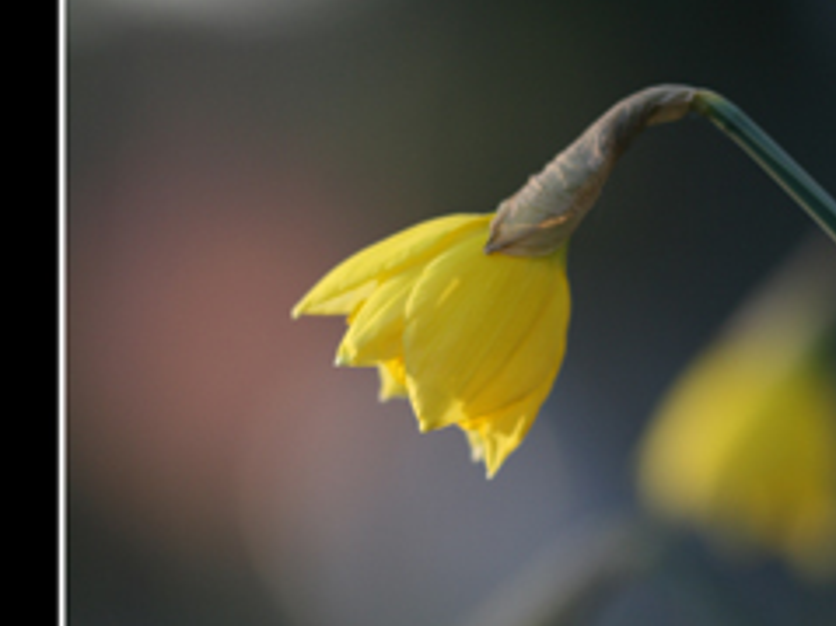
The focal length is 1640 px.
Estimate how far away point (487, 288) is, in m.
0.245
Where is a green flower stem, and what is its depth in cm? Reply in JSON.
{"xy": [816, 204], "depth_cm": 21.5}
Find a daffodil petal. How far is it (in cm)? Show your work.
Location: (386, 264)
Endpoints: (295, 313), (487, 218)
Size in pixels = sqrt((487 - 295)^2 + (313 - 218)^2) = 214 px
Real size: about 3.3 cm
Depth = focal length * real size / size in pixels = 1640 * 3.3 / 214 = 25.3 cm
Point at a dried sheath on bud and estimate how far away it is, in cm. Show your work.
Location: (578, 173)
Endpoints: (491, 253), (683, 85)
Size in pixels = sqrt((683 - 491)^2 + (253 - 85)^2) = 255 px
Real size: about 3.7 cm
Depth = focal length * real size / size in pixels = 1640 * 3.7 / 255 = 23.8 cm
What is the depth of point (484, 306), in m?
0.245
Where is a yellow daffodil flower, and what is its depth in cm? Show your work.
Location: (484, 292)
Endpoints: (386, 400), (666, 85)
Size in pixels = sqrt((666 - 386)^2 + (400 - 85)^2) = 421 px
Real size: about 6.3 cm
Depth = focal length * real size / size in pixels = 1640 * 6.3 / 421 = 24.5 cm
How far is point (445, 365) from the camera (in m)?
0.242
